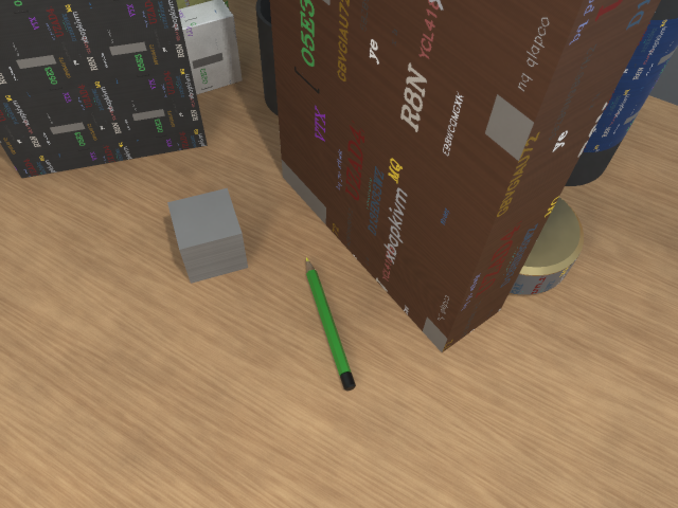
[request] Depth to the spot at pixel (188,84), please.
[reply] 45.0 cm
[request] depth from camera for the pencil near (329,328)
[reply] 40.2 cm
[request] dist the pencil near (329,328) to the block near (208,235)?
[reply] 10.4 cm
